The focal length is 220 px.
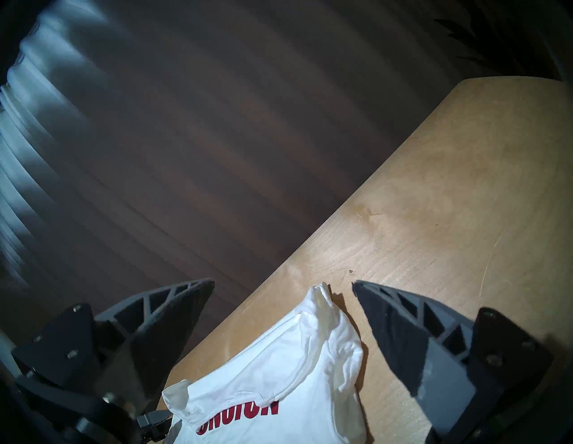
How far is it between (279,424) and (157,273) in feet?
3.942

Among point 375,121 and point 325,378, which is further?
point 375,121

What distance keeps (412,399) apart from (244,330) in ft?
1.260

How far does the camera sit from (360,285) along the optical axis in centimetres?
10.3

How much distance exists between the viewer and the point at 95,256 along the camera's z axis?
1.155 meters

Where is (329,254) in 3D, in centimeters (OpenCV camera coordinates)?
(8.3, 6.2, 38.7)

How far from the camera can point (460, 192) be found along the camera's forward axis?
0.769ft

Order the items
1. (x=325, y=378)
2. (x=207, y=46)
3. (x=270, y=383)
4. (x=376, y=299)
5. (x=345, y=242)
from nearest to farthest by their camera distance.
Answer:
1. (x=376, y=299)
2. (x=325, y=378)
3. (x=270, y=383)
4. (x=345, y=242)
5. (x=207, y=46)

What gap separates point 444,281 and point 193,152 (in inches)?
38.17

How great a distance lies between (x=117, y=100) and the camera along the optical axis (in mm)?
823

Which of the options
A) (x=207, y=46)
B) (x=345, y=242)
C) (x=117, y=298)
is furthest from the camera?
(x=117, y=298)

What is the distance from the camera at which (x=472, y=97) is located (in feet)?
0.989

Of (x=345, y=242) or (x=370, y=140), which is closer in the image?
(x=345, y=242)

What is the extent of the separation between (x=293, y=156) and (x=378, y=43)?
55.0 cm

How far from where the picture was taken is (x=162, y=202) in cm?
101.4

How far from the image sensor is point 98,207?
1033 millimetres

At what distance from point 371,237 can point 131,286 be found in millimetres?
1459

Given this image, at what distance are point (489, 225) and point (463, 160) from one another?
0.391ft

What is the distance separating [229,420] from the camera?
0.965ft

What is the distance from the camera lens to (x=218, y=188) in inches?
38.48

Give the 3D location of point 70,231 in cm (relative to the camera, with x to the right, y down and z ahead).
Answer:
(-127.1, 6.5, 109.5)

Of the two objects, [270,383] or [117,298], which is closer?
[270,383]

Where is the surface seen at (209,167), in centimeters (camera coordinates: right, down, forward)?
(-32.4, -23.2, 93.7)
